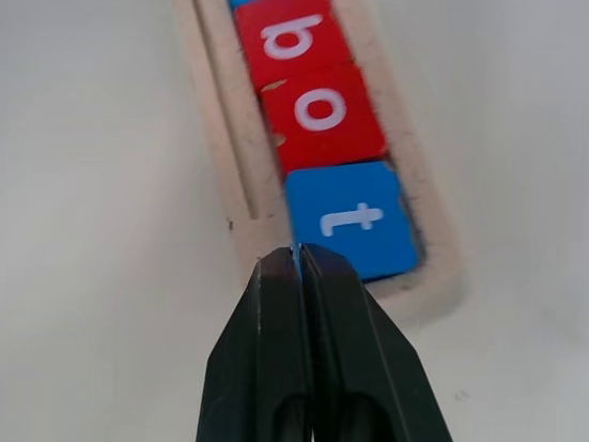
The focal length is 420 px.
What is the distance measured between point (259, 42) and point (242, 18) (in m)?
0.011

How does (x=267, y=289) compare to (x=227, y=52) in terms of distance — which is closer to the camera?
(x=267, y=289)

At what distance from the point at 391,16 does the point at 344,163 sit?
59mm

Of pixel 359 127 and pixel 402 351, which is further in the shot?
pixel 359 127

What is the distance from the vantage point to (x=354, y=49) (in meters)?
0.140

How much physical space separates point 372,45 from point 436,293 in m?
0.083

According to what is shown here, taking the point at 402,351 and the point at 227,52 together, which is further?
the point at 227,52

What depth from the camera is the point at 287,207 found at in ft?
0.410

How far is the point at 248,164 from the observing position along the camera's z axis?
0.131 metres

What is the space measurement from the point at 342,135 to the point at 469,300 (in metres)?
0.060

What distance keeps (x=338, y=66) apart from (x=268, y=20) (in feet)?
0.094

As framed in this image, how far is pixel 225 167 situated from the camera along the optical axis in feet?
0.433

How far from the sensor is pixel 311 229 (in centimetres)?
11.9

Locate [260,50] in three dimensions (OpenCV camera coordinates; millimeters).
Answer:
(-11, -55, 137)

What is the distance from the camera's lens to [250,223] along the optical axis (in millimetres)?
127

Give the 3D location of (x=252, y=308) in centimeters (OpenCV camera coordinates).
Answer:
(-0.7, 1.5, 7.0)

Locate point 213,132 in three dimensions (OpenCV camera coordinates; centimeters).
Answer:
(-2.6, -2.9, 13.5)

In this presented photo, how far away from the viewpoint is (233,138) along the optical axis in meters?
0.134

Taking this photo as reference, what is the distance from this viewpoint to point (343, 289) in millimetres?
73

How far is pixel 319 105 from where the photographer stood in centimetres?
13.1
